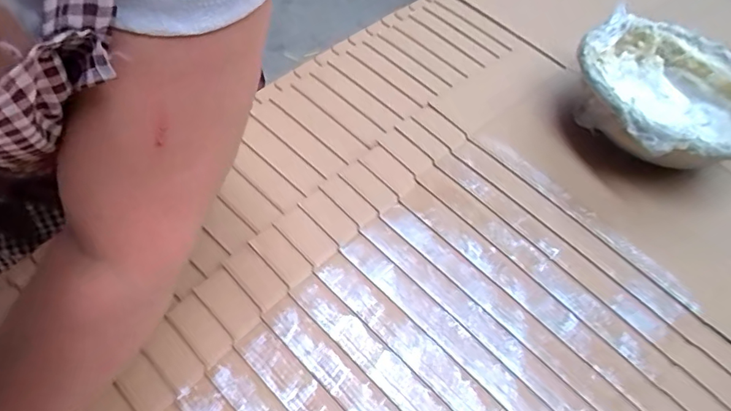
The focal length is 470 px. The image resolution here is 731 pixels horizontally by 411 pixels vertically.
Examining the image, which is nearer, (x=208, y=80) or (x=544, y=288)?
(x=208, y=80)

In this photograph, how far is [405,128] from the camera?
48.0cm

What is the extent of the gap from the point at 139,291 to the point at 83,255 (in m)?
0.03

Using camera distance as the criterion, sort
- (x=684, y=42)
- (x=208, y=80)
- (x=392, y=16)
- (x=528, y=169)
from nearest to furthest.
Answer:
(x=208, y=80), (x=528, y=169), (x=684, y=42), (x=392, y=16)

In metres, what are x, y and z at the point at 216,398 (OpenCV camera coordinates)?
(-0.109, 0.142, 0.350)

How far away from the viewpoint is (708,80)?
0.51 metres

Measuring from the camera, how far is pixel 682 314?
0.38 meters

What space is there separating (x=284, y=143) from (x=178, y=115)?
10.80 inches

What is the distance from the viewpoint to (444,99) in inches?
20.44

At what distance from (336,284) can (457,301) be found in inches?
3.93

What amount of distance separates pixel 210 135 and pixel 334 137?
0.27 m

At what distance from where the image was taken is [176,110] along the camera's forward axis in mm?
212

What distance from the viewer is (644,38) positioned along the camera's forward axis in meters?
0.50

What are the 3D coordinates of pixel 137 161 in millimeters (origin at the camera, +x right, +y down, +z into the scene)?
(-105, -20, 221)

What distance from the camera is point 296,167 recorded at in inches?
18.57

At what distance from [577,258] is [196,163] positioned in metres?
0.32

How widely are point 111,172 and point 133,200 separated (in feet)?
0.05

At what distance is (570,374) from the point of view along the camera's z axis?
1.154 feet

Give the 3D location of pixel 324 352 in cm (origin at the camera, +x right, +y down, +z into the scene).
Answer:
(-3.1, 11.3, 36.3)

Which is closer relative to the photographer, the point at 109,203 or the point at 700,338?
the point at 109,203

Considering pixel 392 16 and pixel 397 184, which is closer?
pixel 397 184

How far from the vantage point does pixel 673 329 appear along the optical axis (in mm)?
369

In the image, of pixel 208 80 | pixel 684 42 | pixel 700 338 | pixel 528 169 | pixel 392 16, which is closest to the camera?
pixel 208 80
